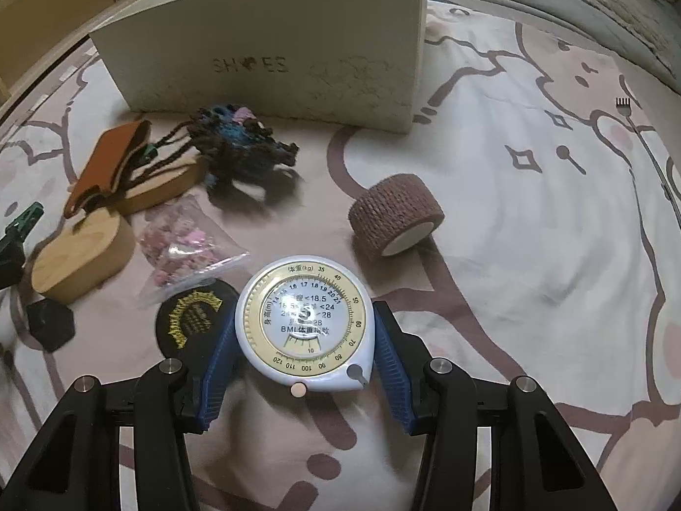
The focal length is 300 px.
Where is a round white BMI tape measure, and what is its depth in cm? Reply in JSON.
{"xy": [304, 320], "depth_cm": 10.6}
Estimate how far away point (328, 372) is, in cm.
9.6
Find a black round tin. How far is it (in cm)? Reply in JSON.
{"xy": [195, 320], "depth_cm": 13.2}
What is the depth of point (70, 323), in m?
0.150
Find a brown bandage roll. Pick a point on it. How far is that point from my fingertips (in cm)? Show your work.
Where the fingertips would meet: at (307, 314), depth ≈ 12.9 cm
Brown bandage roll: at (393, 216), depth ≈ 12.7 cm
Forward = object depth − fingertip depth = 12.7 − 12.9 = -0.2 cm
Right of the fingertips ≈ 3.7 cm
Down from the fingertips ≈ -4.3 cm
Total distance = √(forward² + right² + down²) = √((-0.2)² + 3.7² + (-4.3)²) = 5.7 cm
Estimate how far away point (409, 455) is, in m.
0.099
